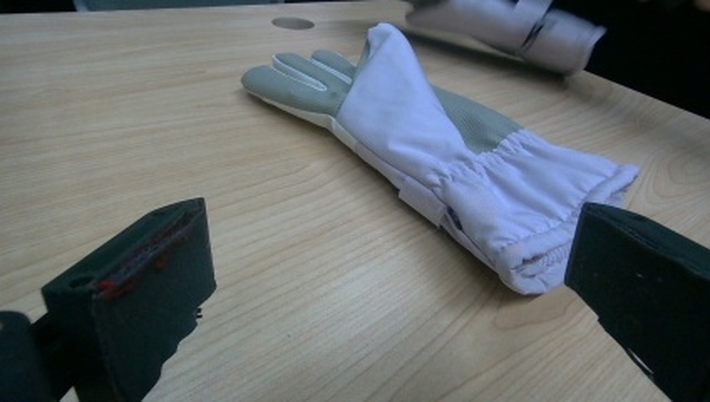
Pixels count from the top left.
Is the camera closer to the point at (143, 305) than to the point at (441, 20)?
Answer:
Yes
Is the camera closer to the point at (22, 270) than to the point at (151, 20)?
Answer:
Yes
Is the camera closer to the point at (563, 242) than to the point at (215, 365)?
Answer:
No
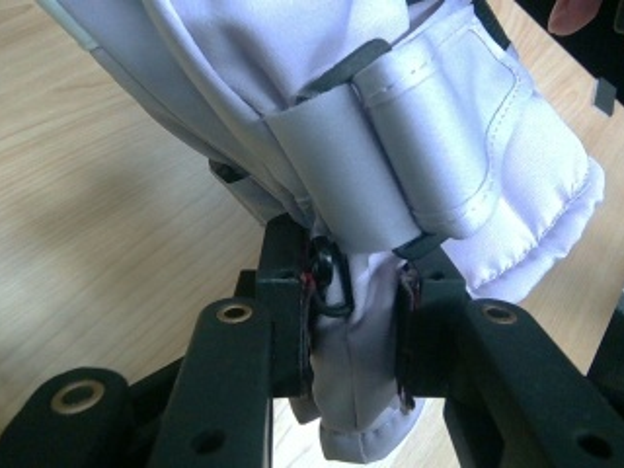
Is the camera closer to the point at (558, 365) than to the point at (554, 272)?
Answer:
Yes
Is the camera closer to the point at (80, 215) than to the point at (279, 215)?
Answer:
No
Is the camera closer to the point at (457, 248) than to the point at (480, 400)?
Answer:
No
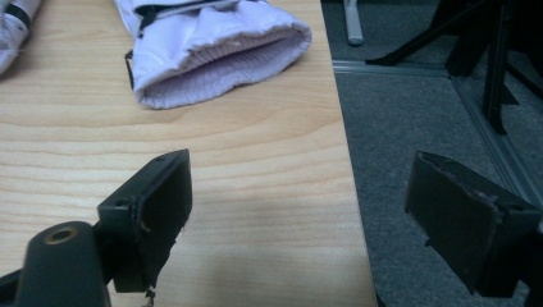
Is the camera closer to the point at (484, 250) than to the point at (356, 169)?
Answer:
Yes
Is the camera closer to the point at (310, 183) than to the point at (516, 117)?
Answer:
Yes
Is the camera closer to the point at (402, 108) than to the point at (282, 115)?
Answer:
No
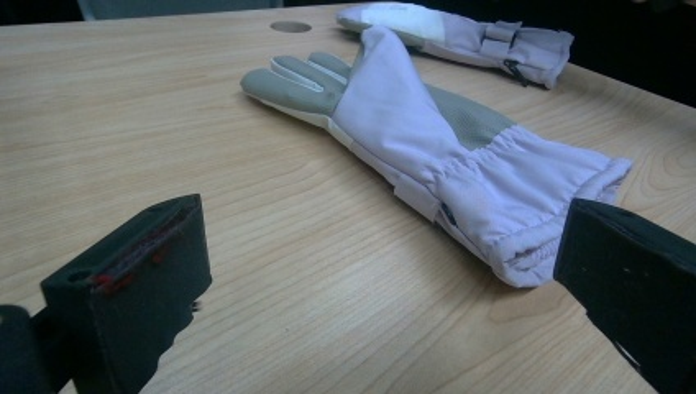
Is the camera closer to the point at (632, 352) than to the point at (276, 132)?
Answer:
Yes
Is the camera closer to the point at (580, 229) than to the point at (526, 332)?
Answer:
Yes
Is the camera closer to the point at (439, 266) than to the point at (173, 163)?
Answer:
Yes
